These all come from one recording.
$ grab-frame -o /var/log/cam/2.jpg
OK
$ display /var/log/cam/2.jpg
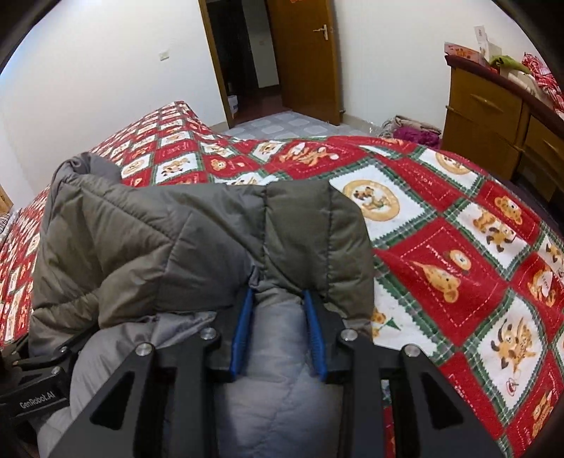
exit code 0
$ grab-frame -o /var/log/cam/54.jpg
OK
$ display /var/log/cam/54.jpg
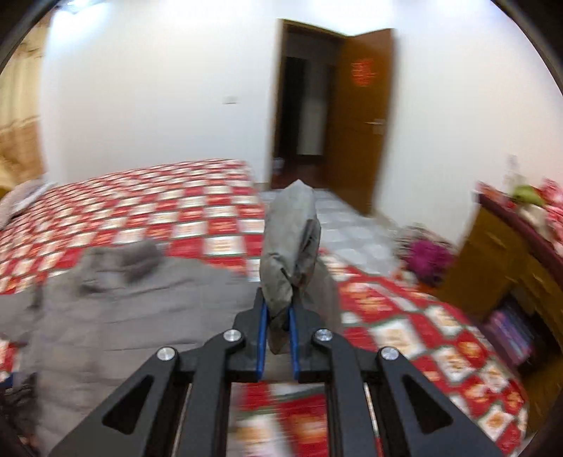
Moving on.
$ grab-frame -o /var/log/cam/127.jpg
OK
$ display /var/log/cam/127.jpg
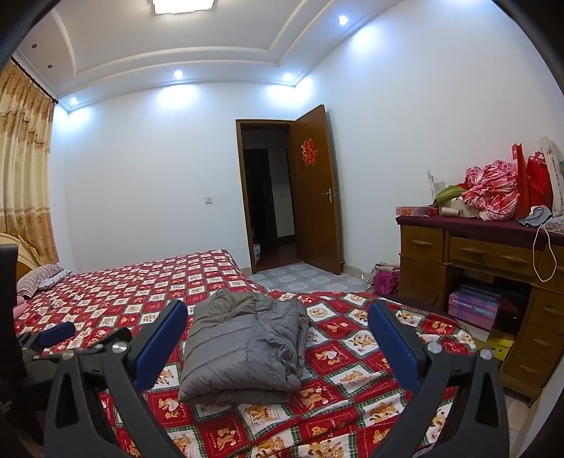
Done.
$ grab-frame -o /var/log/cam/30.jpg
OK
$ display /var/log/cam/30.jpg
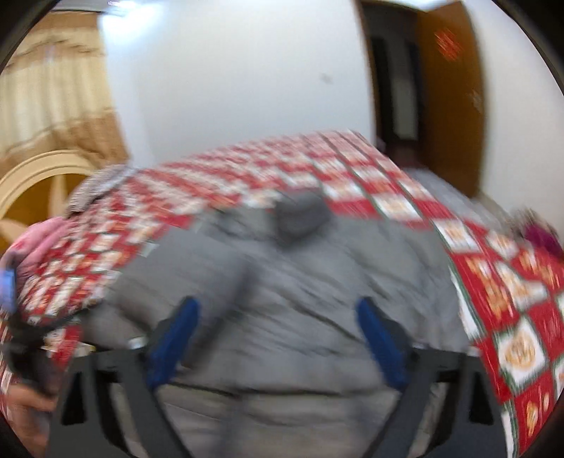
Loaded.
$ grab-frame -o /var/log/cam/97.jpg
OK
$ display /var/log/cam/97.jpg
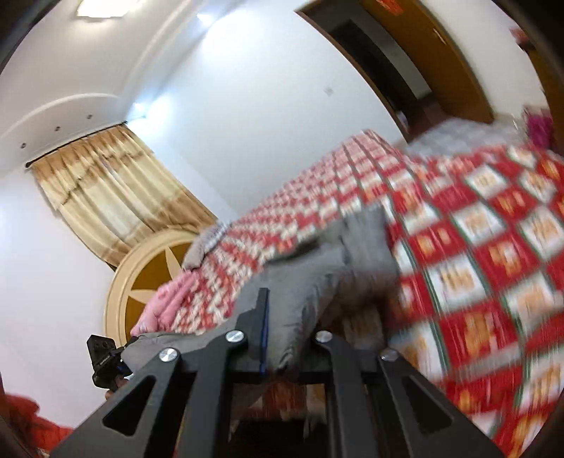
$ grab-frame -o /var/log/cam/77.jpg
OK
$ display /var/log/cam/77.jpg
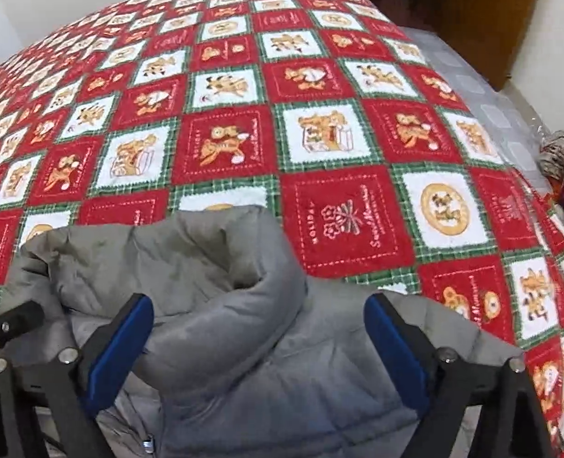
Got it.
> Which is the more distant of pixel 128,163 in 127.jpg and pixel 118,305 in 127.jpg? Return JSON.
{"answer": "pixel 128,163 in 127.jpg"}
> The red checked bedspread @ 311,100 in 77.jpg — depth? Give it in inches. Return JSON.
{"answer_in": 10.7}
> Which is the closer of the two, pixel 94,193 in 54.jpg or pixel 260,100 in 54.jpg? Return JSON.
{"answer": "pixel 94,193 in 54.jpg"}
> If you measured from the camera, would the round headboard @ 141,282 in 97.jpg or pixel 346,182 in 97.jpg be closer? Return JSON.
{"answer": "pixel 346,182 in 97.jpg"}
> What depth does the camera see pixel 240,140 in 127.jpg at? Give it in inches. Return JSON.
{"answer_in": 98.9}
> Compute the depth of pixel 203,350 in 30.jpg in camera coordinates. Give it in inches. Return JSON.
{"answer_in": 6.8}
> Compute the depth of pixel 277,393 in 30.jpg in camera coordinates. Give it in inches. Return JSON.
{"answer_in": 5.4}
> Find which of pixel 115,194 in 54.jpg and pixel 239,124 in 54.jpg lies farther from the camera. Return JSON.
{"answer": "pixel 239,124 in 54.jpg"}
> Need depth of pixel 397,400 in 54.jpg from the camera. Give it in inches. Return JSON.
{"answer_in": 1.7}
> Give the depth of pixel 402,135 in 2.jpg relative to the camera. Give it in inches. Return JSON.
{"answer_in": 37.2}
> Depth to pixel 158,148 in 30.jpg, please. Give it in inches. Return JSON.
{"answer_in": 77.1}
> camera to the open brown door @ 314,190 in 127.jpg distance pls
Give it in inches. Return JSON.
{"answer_in": 100.1}
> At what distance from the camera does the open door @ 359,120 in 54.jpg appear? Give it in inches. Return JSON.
{"answer_in": 70.9}
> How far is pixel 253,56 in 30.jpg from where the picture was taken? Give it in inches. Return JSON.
{"answer_in": 56.2}
